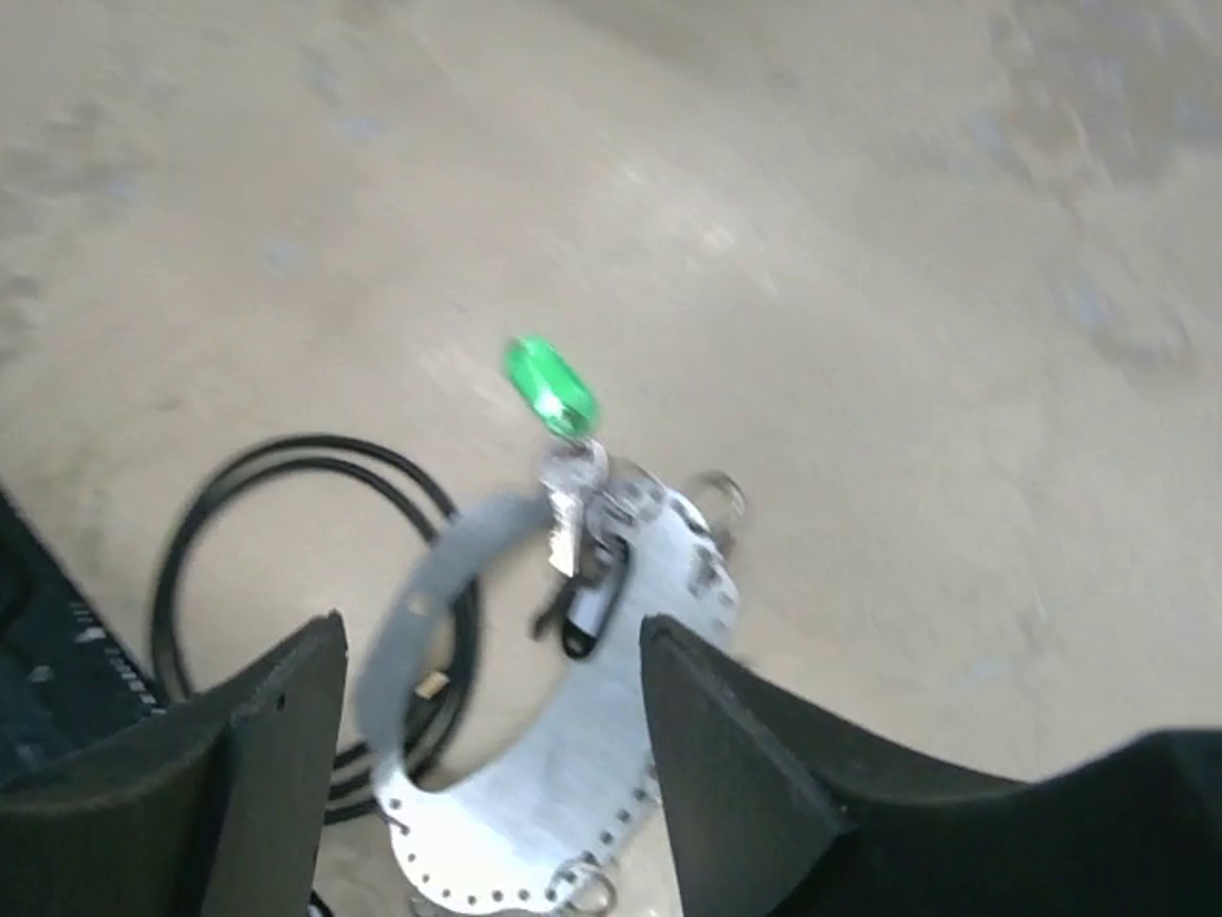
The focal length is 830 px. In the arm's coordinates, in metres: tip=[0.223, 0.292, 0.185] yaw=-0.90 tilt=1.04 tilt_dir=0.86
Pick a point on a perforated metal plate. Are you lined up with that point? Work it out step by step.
Perforated metal plate: at (503, 841)
Where the gripper would land, going straight down: (637, 626)
Offset right in the picture ≈ -0.052 m
Offset up in the picture ≈ -0.079 m
Picture right, in the arm's axes = (cos(yaw), sin(yaw)) = (cos(-0.90), sin(-0.90)) = (0.622, -0.783)
Picture up, in the arm's axes = (-sin(yaw), cos(yaw)) = (0.783, 0.622)
Move = offset right * picture right + offset up * picture up = -0.052 * (0.622, -0.783) + (-0.079) * (0.783, 0.622) = (-0.094, -0.008) m
Target = tip + move = (0.223, 0.292) + (-0.094, -0.008) = (0.129, 0.284) m
Length of the move = sqrt((-0.094)^2 + (-0.008)^2) = 0.094 m
Lined up (within 0.02 m)? 0.094 >= 0.02, so no
